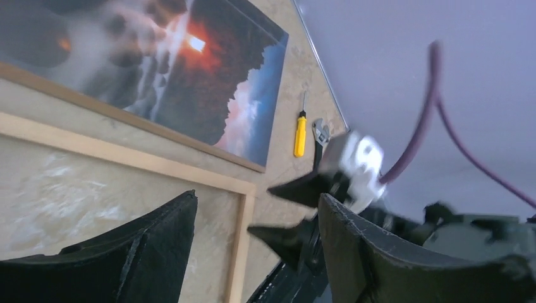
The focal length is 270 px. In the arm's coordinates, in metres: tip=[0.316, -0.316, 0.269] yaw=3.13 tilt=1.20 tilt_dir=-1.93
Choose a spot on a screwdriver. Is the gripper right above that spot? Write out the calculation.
Screwdriver: pixel (302, 120)
Going straight down, the gripper lands at: (127, 206)
Offset right in the picture ~ 0.309 m
Offset up in the picture ~ 0.184 m
Picture right, in the arm's axes = (cos(yaw), sin(yaw)) = (cos(3.13), sin(3.13)) = (-1.000, 0.012)
Picture up, in the arm's axes = (-sin(yaw), cos(yaw)) = (-0.012, -1.000)
Move = offset right * picture right + offset up * picture up = 0.309 * (-1.000, 0.012) + 0.184 * (-0.012, -1.000) = (-0.311, -0.180) m
New position = tip + move = (0.316, -0.316) + (-0.311, -0.180) = (0.005, -0.496) m
Distance to move = sqrt((-0.311)**2 + (-0.180)**2) = 0.359 m
Lined up (within 0.02 m)? 0.359 >= 0.02, so no
